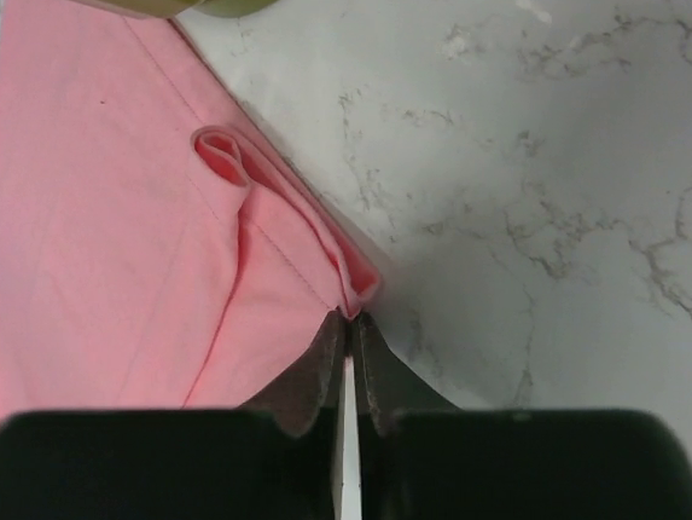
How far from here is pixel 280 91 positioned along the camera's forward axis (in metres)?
0.162

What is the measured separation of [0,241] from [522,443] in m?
0.445

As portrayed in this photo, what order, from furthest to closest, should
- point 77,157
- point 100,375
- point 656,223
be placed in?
point 100,375 → point 77,157 → point 656,223

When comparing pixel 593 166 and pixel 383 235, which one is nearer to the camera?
pixel 593 166

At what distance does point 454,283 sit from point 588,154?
4.7cm

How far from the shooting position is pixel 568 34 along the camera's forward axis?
0.341ft

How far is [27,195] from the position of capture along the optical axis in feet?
1.063

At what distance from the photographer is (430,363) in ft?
0.457

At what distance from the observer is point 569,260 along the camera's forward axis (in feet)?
0.363

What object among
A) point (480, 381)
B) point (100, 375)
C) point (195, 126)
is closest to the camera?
point (480, 381)

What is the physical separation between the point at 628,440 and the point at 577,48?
0.098 metres

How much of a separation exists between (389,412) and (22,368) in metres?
0.412

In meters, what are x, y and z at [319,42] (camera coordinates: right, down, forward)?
(-0.008, -0.069, 0.149)

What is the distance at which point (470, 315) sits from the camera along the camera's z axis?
5.07 inches

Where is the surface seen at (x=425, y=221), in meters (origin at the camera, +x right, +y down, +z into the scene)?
(0.023, -0.011, 0.134)

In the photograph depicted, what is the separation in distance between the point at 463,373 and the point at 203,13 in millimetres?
148

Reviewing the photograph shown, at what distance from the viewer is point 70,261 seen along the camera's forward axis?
0.292 metres

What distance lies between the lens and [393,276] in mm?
143

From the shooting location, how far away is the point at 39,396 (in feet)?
1.201

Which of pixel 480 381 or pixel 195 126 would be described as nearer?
pixel 480 381

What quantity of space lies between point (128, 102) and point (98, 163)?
0.154 ft

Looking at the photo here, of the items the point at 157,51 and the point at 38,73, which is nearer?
the point at 157,51

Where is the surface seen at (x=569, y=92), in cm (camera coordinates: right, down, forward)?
(5.1, -3.8, 10.5)
